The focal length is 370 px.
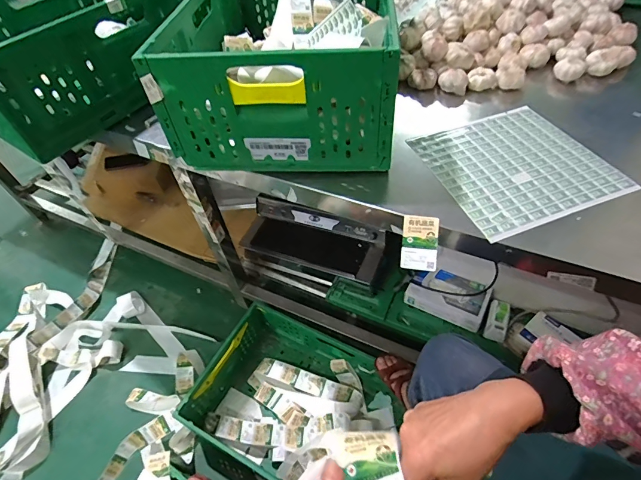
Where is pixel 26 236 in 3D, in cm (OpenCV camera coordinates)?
(-134.3, -1.5, 169.4)

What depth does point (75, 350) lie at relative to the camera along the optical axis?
1300 millimetres

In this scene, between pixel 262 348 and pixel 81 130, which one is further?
pixel 262 348

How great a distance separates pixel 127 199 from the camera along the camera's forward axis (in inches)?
60.98

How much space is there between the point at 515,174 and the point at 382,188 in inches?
9.03

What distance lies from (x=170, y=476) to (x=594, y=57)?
1369 millimetres

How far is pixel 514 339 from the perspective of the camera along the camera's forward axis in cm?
101.4

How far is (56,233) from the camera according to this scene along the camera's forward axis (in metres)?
1.714

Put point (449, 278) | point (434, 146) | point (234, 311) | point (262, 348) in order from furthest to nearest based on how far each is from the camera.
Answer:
point (234, 311) → point (262, 348) → point (449, 278) → point (434, 146)

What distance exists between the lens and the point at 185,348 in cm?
133.3

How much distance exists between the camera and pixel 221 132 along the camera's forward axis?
0.639m

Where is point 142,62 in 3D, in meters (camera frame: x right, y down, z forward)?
(-0.267, -0.266, 0.557)

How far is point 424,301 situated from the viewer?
1.098m

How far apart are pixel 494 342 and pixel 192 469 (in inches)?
36.79

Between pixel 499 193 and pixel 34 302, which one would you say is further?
pixel 34 302

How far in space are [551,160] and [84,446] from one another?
148.4 cm

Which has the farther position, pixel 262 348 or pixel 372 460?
pixel 262 348

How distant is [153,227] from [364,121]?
1.182 m

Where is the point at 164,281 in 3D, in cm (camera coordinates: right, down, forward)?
(-63.7, 17.0, 152.0)

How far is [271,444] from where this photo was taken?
1064 mm

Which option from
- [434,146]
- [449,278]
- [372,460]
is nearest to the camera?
[372,460]

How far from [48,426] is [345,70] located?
4.517 feet

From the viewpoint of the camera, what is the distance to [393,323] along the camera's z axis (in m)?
1.108
